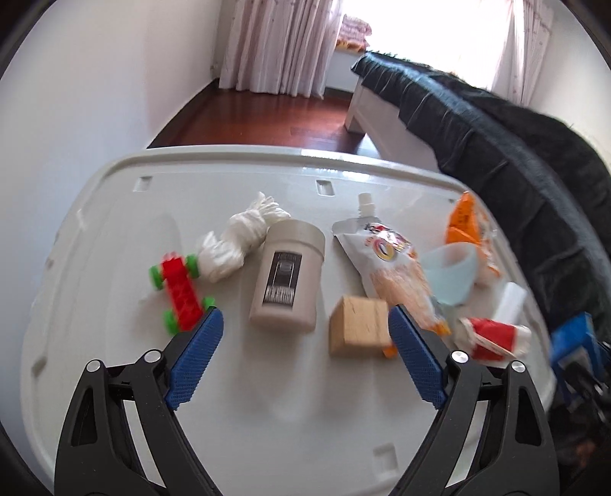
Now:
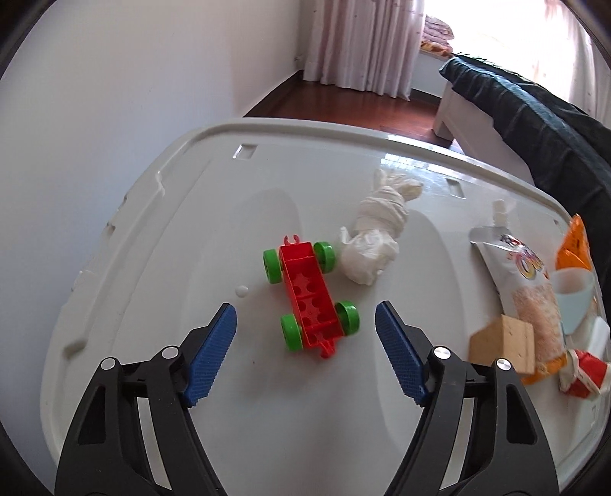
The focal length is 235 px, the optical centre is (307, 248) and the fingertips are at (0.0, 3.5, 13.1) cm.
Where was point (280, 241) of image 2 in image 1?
[162, 258]
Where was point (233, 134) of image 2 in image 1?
[136, 166]
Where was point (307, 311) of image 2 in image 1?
[183, 309]
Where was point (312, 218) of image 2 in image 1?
[189, 235]
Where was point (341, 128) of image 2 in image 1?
[229, 148]
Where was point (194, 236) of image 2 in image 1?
[107, 262]
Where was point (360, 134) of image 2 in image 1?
[244, 152]
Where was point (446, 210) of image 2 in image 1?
[312, 209]
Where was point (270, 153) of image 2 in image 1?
[163, 182]
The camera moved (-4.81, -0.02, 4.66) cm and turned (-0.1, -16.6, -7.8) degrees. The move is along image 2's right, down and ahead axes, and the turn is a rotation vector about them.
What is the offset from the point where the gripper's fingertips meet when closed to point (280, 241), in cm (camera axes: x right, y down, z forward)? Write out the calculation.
In image 1: (162, 258)
Lens distortion: too large to triangulate
Depth by eye ≈ 15.8 cm
Right of the camera = (x − centre x) × depth ÷ focal length = (280 − 307) × 15.8 ÷ 235 = -1.8 cm
Down from the camera = (y − centre y) × depth ÷ focal length = (241 − 248) × 15.8 ÷ 235 = -0.5 cm
Offset = (right, down, depth) − fingertips = (-1.8, -0.5, 15.8) − (0.0, 3.5, 13.1) = (-1.8, -4.0, 2.7) cm
If I closed now, would that point be between the fingertips? no
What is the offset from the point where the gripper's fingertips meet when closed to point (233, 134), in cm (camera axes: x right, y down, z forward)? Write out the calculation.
In image 1: (136, 166)
Lens distortion: too large to triangulate
Depth by eye ≈ 24.1 cm
Right of the camera ≈ -8.6 cm
Down from the camera ≈ -13.2 cm
Offset = (right, down, depth) − fingertips = (-8.6, -13.2, 24.1) − (0.0, 3.5, 13.1) = (-8.6, -16.7, 11.0) cm
If I closed now, would that point be between the fingertips? no
